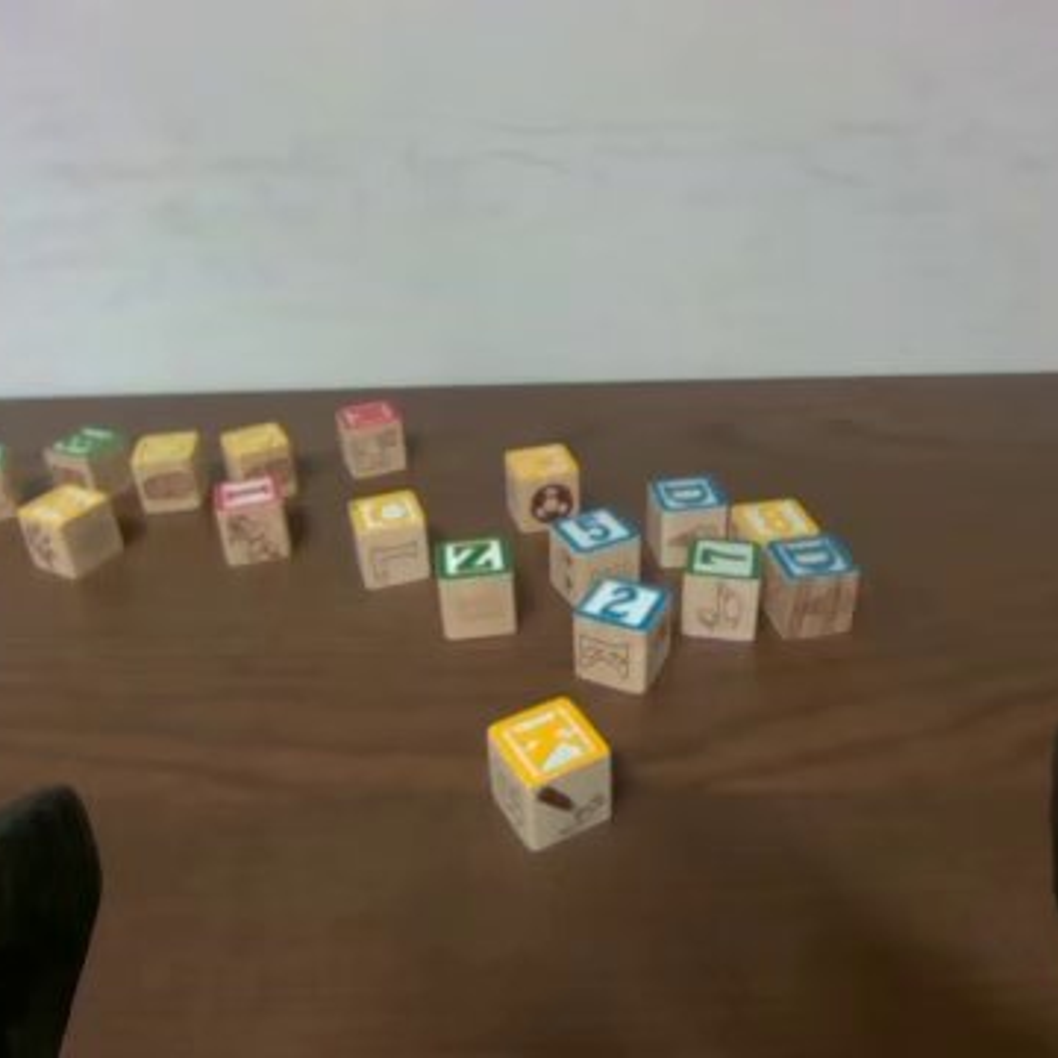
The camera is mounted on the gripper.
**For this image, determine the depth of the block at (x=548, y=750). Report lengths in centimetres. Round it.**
Roughly 30 centimetres.

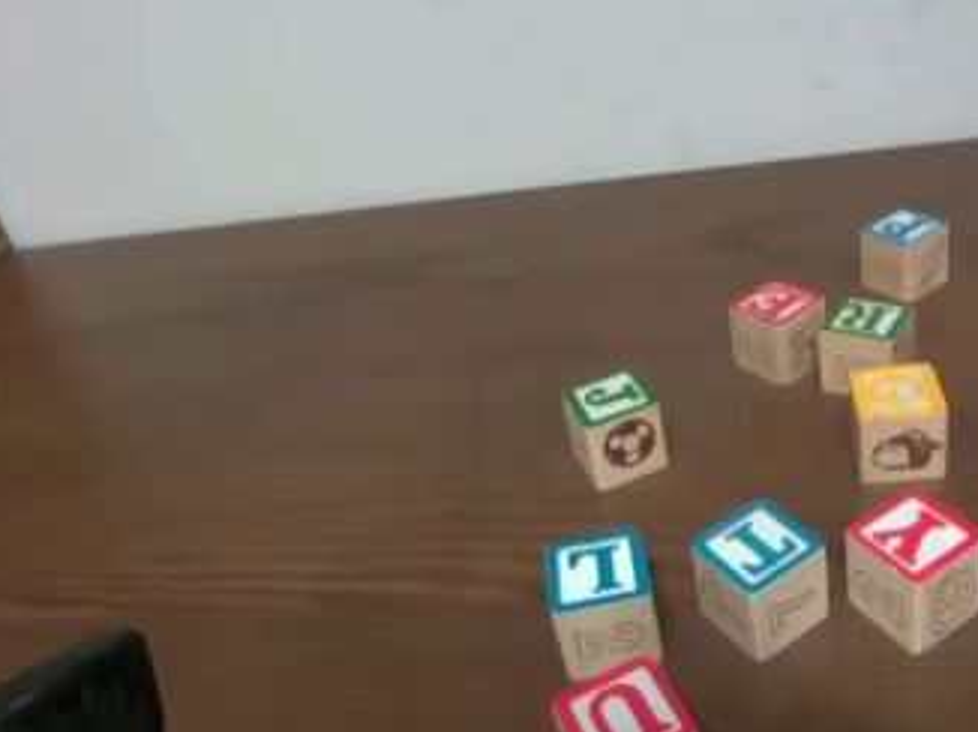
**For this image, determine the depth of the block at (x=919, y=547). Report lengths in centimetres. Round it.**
Roughly 28 centimetres.

